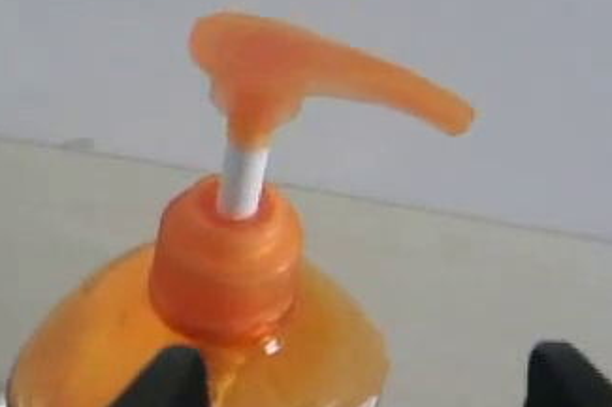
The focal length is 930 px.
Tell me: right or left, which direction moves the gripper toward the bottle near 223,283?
Left.
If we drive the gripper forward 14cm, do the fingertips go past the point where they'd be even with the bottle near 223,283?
Yes.
